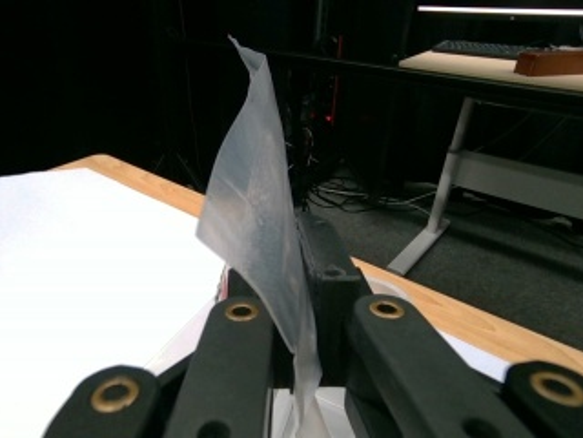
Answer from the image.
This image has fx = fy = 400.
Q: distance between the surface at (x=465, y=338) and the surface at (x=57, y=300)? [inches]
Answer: 15.1 inches
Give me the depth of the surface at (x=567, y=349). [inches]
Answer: 14.6 inches
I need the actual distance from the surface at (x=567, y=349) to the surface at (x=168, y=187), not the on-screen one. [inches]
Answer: 20.1 inches
